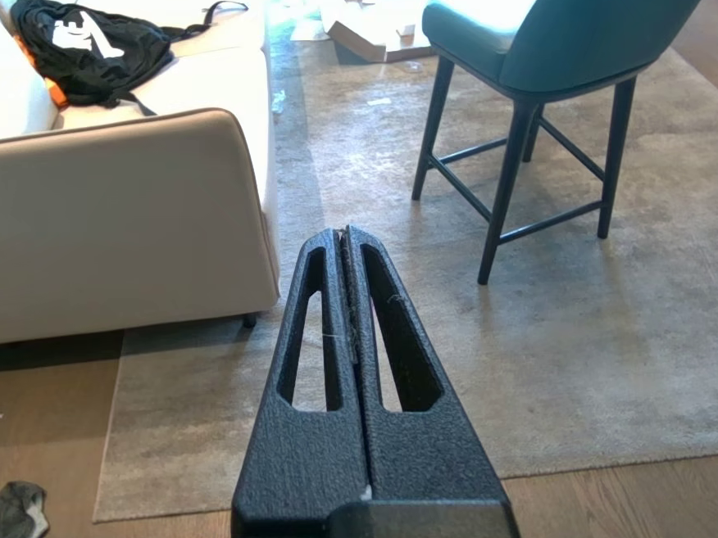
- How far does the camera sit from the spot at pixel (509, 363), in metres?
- 1.28 meters
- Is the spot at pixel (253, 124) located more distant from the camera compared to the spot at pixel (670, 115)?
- no
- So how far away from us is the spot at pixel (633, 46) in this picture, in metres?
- 1.05 meters
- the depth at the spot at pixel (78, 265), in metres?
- 1.01 meters
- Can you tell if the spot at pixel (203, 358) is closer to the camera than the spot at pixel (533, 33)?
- no
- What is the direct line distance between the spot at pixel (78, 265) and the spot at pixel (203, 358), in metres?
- 0.41 meters
